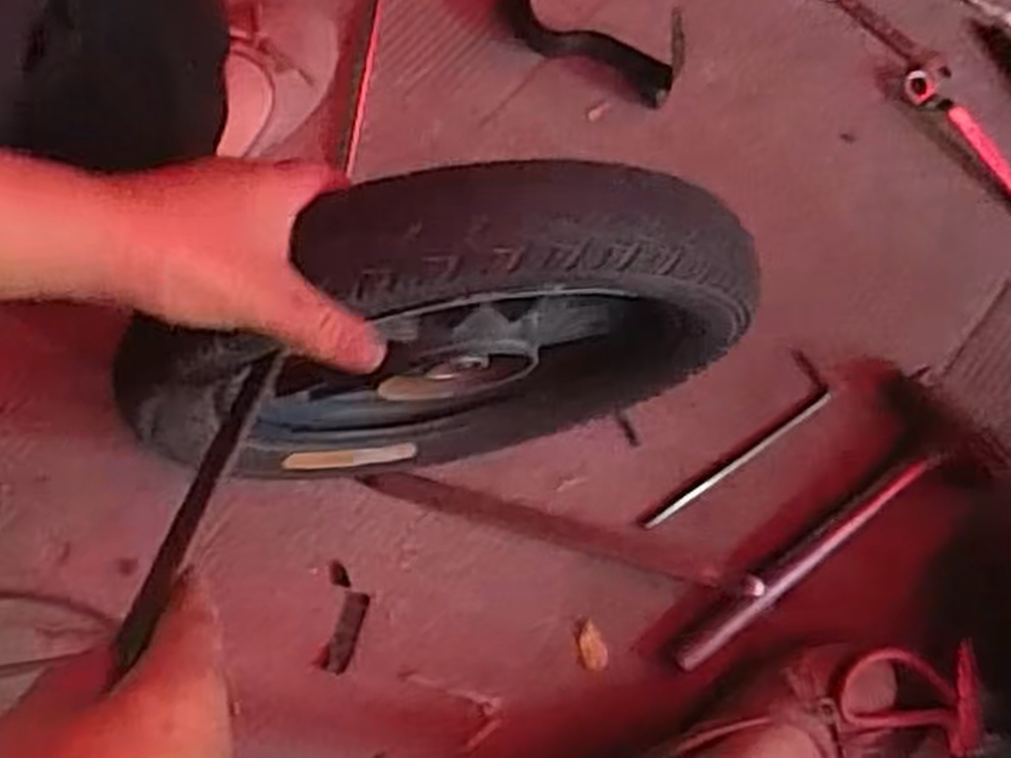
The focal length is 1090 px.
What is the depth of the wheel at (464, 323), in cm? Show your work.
Opposite edges: (112, 383), (757, 250)
Actual size ≈ 36.2 cm
Size in pixels = √((757 - 112)² + (383 - 250)²) = 659 px
Distance = focal length · actual size / size in pixels = 1090 · 36.2 / 659 = 59.9 cm
